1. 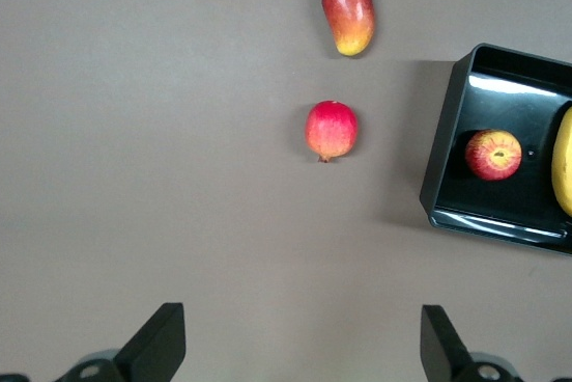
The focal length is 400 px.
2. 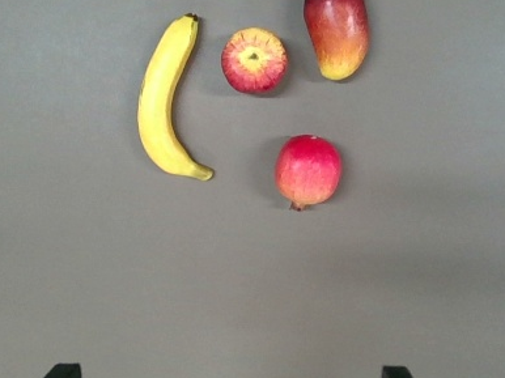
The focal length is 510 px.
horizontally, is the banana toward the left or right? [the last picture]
Left.
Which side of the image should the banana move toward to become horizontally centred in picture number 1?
Left.
